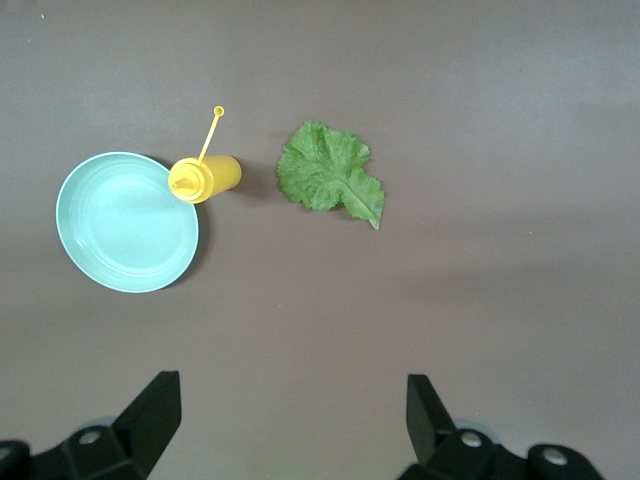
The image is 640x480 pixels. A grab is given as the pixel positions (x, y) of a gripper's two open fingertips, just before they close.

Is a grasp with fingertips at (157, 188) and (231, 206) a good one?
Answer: Yes

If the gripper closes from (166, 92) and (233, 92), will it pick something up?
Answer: No

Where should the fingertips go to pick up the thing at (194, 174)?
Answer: [[188, 214], [194, 139]]

